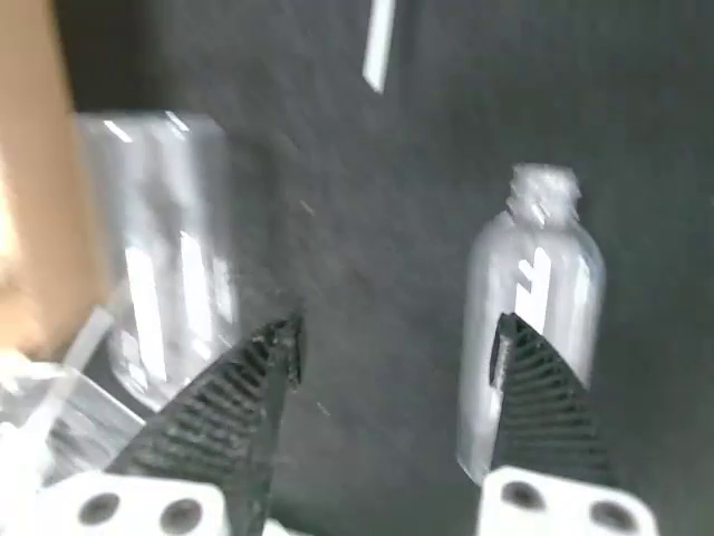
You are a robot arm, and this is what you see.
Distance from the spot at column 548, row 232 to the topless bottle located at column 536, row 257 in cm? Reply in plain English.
A string stretched from the topless bottle located at column 536, row 257 to the spot at column 548, row 232 would measure 1.0 cm.
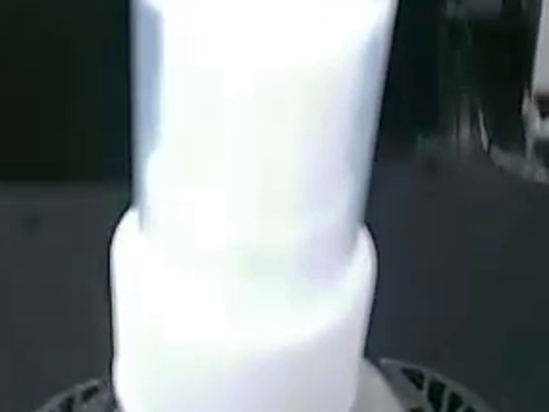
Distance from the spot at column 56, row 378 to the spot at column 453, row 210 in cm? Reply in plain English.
A string stretched from the spot at column 453, row 210 to the spot at column 56, row 378 would measure 16.4 cm.
